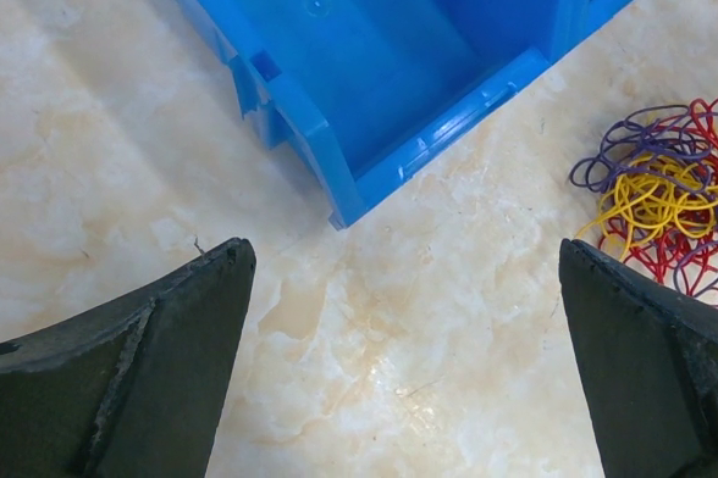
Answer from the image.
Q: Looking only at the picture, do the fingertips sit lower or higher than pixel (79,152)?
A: The fingertips are lower in the picture.
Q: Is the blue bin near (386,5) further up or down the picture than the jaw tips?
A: The blue bin near (386,5) is further up in the picture.
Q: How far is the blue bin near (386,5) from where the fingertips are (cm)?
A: That's about 21.6 centimeters.
